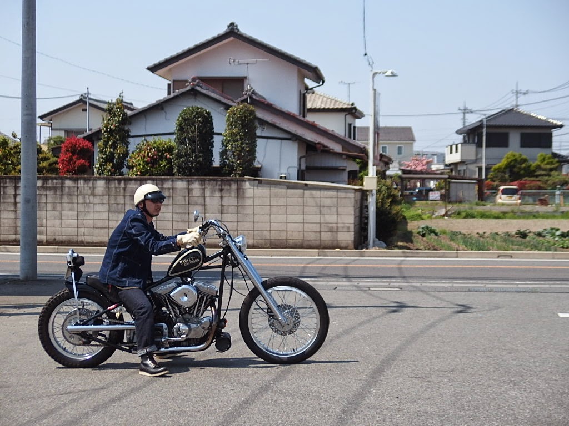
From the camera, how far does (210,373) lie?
16.6 feet

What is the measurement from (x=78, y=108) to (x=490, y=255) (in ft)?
104

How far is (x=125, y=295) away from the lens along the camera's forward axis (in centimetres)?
496

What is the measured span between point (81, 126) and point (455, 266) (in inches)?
1285

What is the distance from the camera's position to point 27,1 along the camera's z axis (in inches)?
388

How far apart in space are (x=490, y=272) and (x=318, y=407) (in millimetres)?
8739

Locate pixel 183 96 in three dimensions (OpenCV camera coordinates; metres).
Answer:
(-3.50, -4.06, 21.92)

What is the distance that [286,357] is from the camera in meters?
5.24

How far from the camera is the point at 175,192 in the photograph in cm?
1677

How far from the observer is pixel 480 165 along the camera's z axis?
5784 centimetres

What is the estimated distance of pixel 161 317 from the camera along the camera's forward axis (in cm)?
505

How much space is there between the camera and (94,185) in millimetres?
17062

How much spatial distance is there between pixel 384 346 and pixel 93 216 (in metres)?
12.7

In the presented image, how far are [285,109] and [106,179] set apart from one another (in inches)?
448

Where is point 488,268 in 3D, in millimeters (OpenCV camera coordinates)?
(4121, 1119, 12797)

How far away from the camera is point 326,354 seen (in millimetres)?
5609

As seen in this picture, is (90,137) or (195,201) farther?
(90,137)

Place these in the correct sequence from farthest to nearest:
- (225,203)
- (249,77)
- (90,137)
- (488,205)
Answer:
(488,205), (249,77), (90,137), (225,203)

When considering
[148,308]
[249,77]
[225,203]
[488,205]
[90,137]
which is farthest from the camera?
[488,205]

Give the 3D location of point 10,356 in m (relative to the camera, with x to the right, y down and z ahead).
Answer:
(-2.43, 1.27, 5.60)

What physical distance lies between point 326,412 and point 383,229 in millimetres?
14707

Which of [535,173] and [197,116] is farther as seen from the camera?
[535,173]

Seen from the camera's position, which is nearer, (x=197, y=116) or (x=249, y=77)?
(x=197, y=116)
